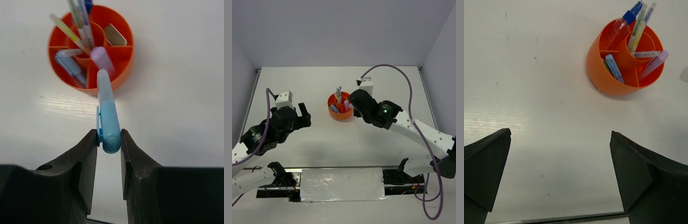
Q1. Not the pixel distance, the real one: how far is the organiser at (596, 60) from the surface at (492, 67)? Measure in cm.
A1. around 21.6cm

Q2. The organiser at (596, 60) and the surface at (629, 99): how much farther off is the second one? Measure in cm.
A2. around 9.9cm

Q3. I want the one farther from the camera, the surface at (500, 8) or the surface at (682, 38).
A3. the surface at (682, 38)

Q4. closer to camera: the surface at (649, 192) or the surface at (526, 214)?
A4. the surface at (649, 192)

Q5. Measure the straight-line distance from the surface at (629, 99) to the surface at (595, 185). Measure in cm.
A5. around 21.8cm

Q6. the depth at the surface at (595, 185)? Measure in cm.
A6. around 39.7cm

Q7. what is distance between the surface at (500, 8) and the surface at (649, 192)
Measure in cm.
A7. around 46.2cm

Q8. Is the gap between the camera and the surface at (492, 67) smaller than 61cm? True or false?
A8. true

